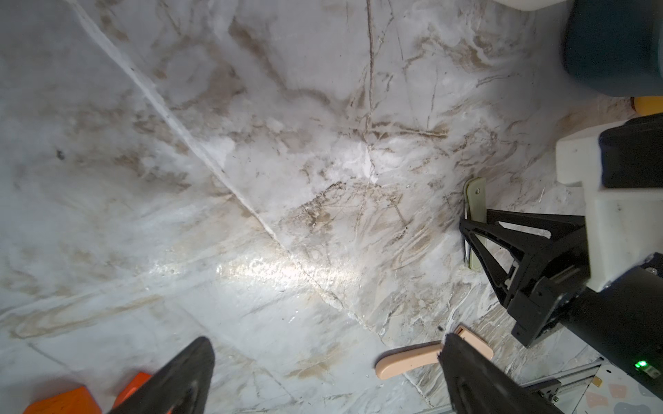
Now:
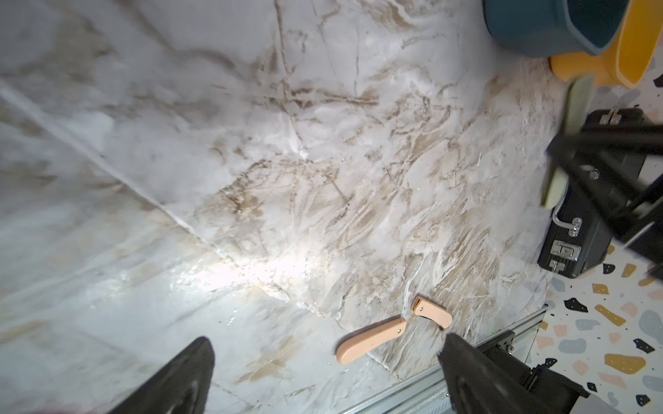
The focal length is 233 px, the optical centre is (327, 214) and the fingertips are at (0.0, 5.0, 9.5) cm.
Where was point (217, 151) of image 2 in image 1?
[305, 172]
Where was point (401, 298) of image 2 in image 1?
[443, 324]
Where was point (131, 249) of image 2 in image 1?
[229, 247]
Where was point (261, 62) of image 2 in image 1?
[351, 99]
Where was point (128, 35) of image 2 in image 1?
[257, 78]
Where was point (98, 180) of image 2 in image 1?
[217, 189]
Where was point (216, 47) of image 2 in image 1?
[318, 87]
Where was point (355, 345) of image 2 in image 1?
[394, 362]
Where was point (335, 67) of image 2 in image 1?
[412, 104]
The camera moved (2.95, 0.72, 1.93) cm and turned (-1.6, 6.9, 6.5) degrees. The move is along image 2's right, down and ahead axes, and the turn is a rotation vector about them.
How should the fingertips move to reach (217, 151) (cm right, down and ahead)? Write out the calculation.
In image 1: (305, 172)
Lens distortion: small
Without the rotation = (305, 172) rotated by (1.6, -6.9, -6.5) degrees = (271, 169)
Shift in x = 271 − 217 = 54 px
Pixels from centre = 271 − 327 = -56 px
Depth = (focal length × move right − pixels from centre × move ahead) / shift = (233 × 2.95 − (-56) × 1.93) / 54 = (687.35 − (-108.08)) / 54 = 795.43 / 54 = 14.7 cm
Right of the camera ≈ -6.9 cm
Down from the camera ≈ -3.7 cm
From the fingertips = (right, down, depth) − fingertips = (-6.9, -3.7, 14.7) − (0.0, 5.0, 9.5) = (-6.9, -8.7, 5.2) cm
Between the fingers? no
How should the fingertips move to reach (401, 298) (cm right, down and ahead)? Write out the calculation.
In image 1: (443, 324)
Lens distortion: small
Without the rotation = (443, 324) rotated by (1.6, -6.9, -6.5) degrees = (419, 299)
Shift in x = 419 − 401 = 18 px
Pixels from centre = 419 − 327 = 92 px
Depth = (focal length × move right − pixels from centre × move ahead) / shift = (233 × 2.95 − 92 × 1.93) / 18 = (687.35 − 177.56) / 18 = 509.79 / 18 = 28.3 cm
Right of the camera ≈ 9.0 cm
Down from the camera ≈ 9.5 cm
From the fingertips = (right, down, depth) − fingertips = (9.0, 9.5, 28.3) − (0.0, 5.0, 9.5) = (9.0, 4.5, 18.8) cm
Between the fingers? no
